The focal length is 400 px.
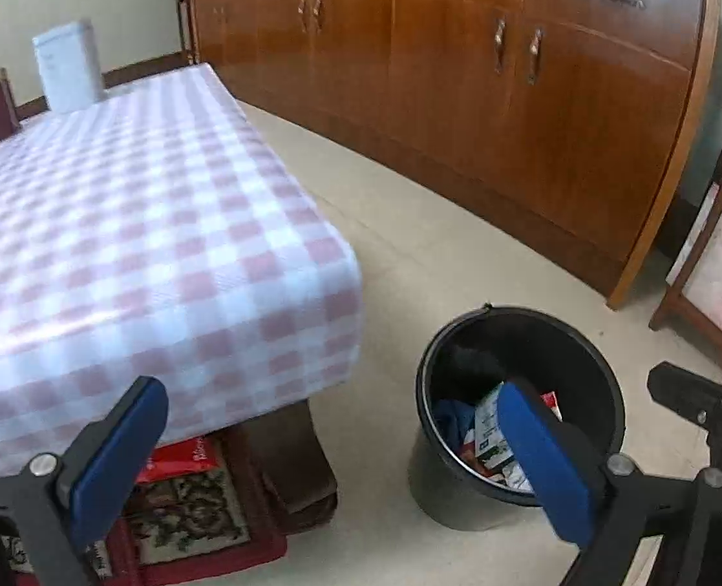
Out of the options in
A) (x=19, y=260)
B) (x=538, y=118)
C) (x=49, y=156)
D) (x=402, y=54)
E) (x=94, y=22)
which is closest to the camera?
(x=19, y=260)

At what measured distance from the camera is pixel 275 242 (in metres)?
0.204

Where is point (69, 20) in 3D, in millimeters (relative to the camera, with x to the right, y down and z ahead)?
(-1750, -1651, 1471)

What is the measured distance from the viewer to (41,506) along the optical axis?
0.048 meters

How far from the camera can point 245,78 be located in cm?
158.2

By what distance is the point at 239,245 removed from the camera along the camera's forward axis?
0.663ft

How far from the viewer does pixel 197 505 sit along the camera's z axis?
1.323 ft

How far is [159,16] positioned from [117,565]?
282.0 centimetres

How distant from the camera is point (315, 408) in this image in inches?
24.52

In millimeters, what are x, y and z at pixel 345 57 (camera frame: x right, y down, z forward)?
(-36, -733, 1076)

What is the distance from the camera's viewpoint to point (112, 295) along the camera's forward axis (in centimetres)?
17.2

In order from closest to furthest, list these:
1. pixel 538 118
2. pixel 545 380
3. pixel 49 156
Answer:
1. pixel 49 156
2. pixel 545 380
3. pixel 538 118

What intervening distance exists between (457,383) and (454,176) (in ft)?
2.175

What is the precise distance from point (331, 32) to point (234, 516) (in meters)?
1.277

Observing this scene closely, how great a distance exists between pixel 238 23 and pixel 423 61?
1.061 metres

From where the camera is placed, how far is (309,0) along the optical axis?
1.043m

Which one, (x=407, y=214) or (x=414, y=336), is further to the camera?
(x=407, y=214)

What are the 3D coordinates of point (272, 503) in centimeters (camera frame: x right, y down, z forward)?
(-10.1, 25.5, 41.9)

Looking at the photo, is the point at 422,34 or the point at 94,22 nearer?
the point at 422,34

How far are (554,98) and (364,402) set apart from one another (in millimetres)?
708

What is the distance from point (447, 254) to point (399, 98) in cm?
47.1

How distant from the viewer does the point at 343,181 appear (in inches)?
45.14

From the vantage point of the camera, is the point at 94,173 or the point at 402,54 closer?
the point at 94,173
